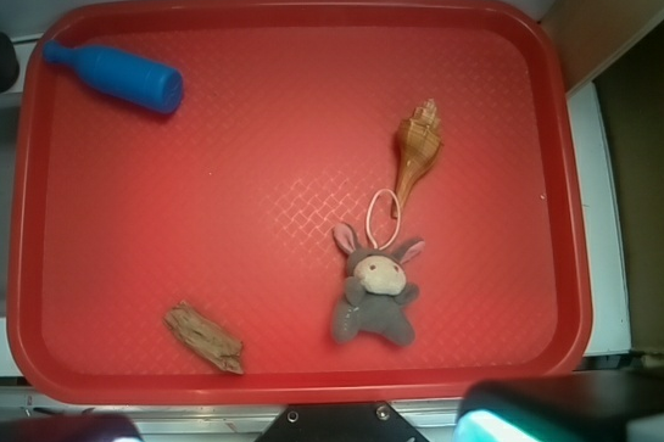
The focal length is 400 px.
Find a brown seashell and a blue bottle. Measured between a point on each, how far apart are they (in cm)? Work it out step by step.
Brown seashell: pixel (416, 146), depth ≈ 27.2 cm
Blue bottle: pixel (116, 74), depth ≈ 27.3 cm
Gap in the image plane ≈ 21.5 cm
Depth gap = 27.3 − 27.2 = 0.1 cm
Distance = √(gap in the image plane² + depth gap²) = √(21.5² + 0.1²) = 21.5 cm
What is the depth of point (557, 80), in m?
0.287
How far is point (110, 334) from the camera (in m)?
0.278
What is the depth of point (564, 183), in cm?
28.1
